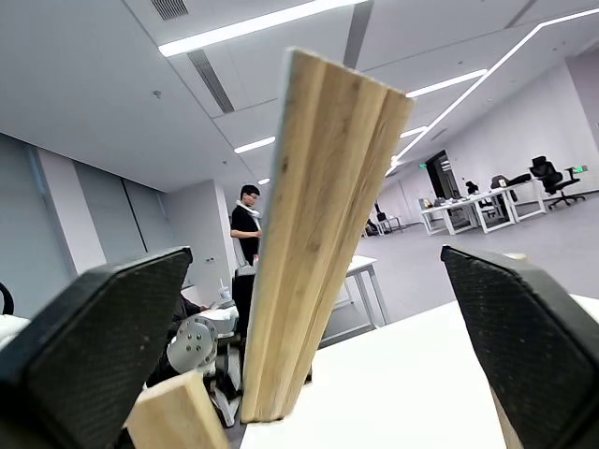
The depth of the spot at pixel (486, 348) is 0.075 m.
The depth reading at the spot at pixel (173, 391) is 0.173 m.
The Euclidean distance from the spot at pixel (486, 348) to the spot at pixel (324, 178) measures 0.069 m.
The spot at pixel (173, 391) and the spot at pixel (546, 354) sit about 0.188 m from each other.
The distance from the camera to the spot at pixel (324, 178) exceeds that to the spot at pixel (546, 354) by 0.044 m.
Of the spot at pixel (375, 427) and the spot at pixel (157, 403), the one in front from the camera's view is the spot at pixel (157, 403).
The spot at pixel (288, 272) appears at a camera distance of 0.118 m.
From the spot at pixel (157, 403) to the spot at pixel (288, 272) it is 0.127 m.
